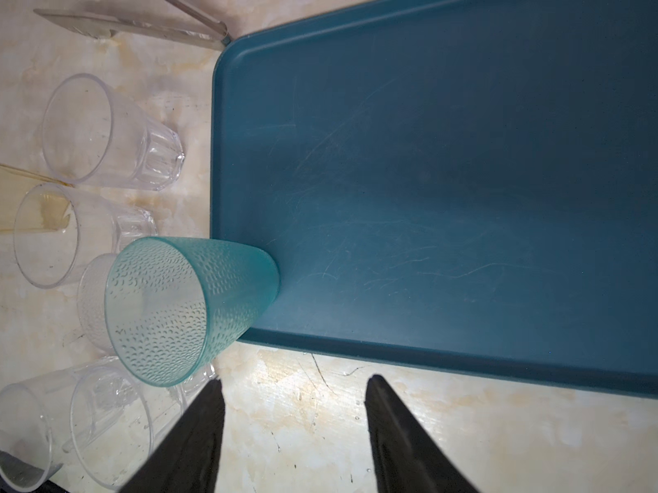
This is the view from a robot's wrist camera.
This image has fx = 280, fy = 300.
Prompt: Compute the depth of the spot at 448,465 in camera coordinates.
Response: The camera is 0.066 m from the spot at 448,465.

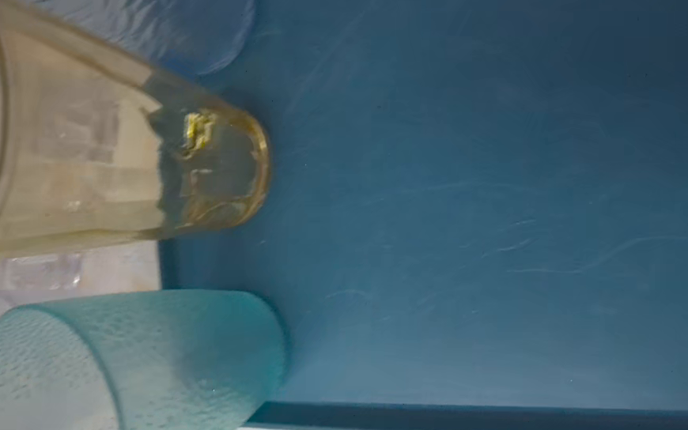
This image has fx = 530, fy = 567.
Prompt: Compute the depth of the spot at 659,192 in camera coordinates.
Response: The camera is 0.207 m from the spot at 659,192.

